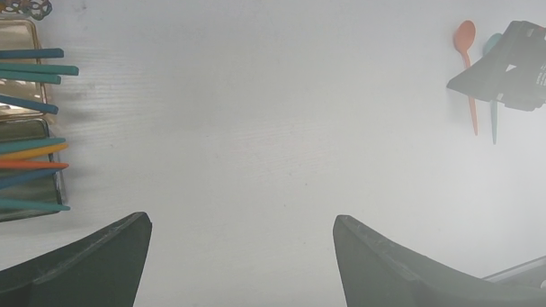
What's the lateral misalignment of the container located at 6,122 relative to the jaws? left: 195 mm
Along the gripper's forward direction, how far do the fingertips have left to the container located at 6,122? 131 mm
